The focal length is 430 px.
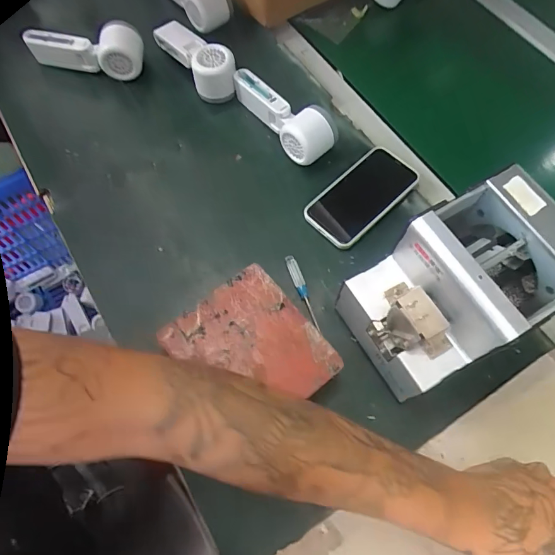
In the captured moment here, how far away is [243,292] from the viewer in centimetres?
44.2

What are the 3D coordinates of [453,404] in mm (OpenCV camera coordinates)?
(181, 131, 439)

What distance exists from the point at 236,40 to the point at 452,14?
0.412m

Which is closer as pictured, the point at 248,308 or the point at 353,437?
the point at 353,437

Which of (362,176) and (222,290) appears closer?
(222,290)

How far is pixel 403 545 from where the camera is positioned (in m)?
0.388

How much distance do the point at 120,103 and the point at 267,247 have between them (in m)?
0.341

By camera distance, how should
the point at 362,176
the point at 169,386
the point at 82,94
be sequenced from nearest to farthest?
the point at 169,386
the point at 362,176
the point at 82,94

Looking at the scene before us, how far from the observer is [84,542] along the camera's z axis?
45.7cm

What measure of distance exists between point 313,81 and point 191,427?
1.631 ft

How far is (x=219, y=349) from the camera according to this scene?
41.7 centimetres

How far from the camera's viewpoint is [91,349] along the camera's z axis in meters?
0.276

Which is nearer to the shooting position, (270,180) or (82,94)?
(270,180)

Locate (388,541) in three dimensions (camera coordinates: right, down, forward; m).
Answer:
(0.102, 0.241, 0.389)

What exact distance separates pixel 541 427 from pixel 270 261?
0.332 m

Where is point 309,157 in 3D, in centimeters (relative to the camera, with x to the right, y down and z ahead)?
(4.1, -15.2, 53.8)

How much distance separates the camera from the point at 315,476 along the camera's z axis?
290 mm

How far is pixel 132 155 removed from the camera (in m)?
0.606

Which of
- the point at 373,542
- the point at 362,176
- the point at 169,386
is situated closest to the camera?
the point at 169,386

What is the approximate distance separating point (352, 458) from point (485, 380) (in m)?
0.225

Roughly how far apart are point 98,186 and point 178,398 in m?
0.366

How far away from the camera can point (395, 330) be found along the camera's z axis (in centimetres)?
38.8

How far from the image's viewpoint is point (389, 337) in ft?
1.278
